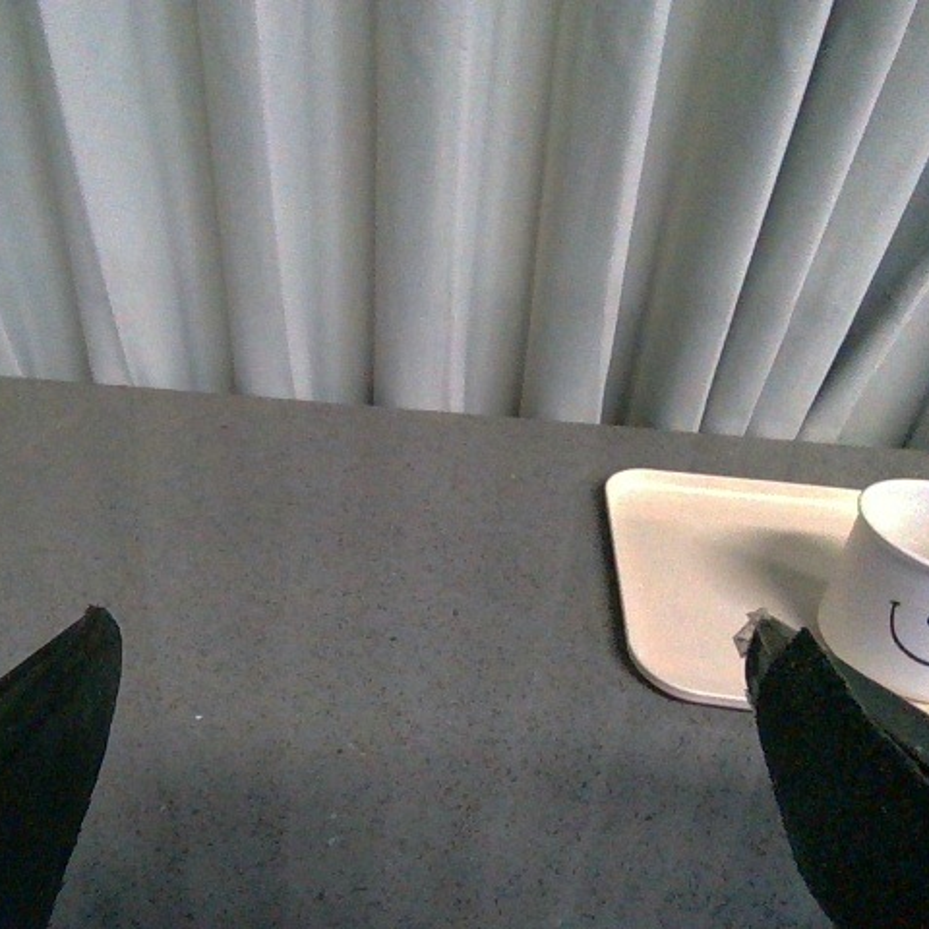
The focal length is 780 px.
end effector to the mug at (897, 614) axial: 21cm
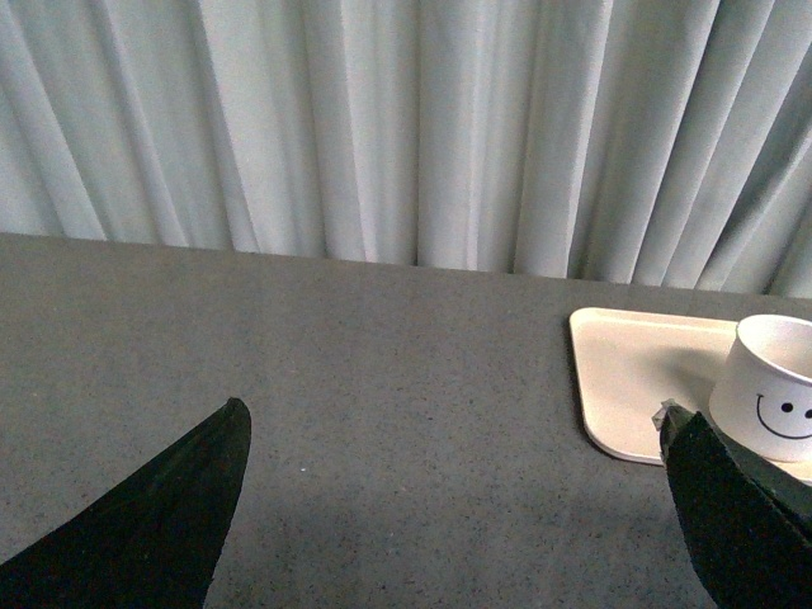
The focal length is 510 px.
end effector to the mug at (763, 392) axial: 21cm
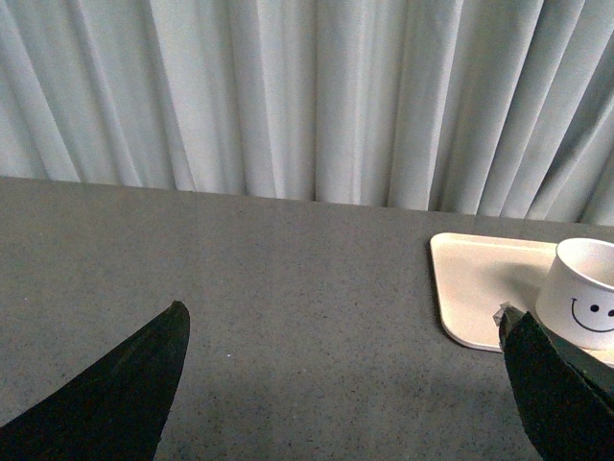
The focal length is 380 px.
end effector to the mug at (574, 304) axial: 21cm
